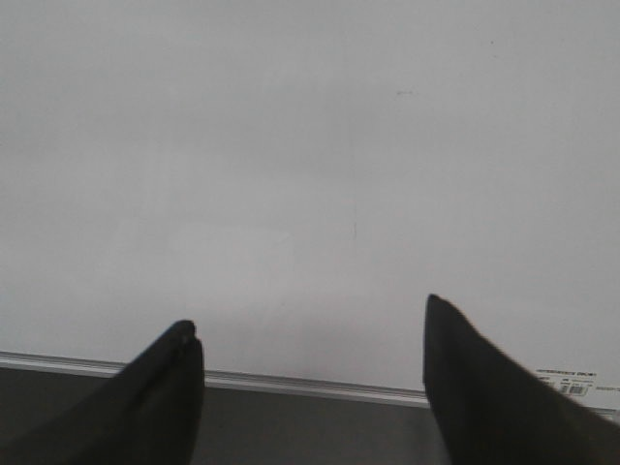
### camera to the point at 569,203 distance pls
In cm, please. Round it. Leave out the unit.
31

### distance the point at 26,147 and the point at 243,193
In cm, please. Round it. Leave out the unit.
15

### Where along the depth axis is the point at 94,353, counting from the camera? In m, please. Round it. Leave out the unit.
0.41

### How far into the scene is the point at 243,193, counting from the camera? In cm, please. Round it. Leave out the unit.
32

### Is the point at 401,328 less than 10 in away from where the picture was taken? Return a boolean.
False

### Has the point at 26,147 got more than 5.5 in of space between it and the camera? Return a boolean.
True

